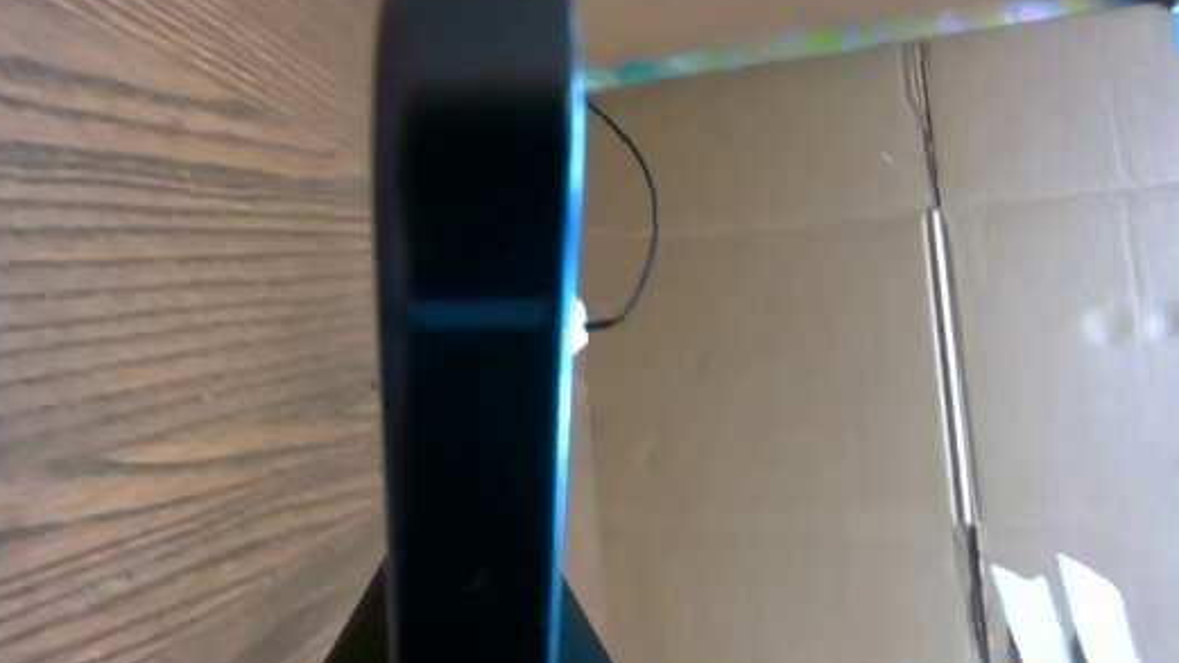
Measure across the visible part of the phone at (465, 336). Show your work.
Actual span ≈ 1.3 cm
Edges: (379, 336), (566, 336)
Span in pixels = 566 - 379 = 187 px
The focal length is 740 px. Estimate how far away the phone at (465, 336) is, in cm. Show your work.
Depth = focal length × actual span / span in pixels = 740 × 1.3 / 187 = 5.1 cm
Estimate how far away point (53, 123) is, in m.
0.188
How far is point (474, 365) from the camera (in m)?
0.053
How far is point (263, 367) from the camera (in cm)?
26.7
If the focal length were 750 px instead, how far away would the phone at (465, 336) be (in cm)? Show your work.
Depth = focal length × actual span / span in pixels = 750 × 1.3 / 187 = 5.2 cm
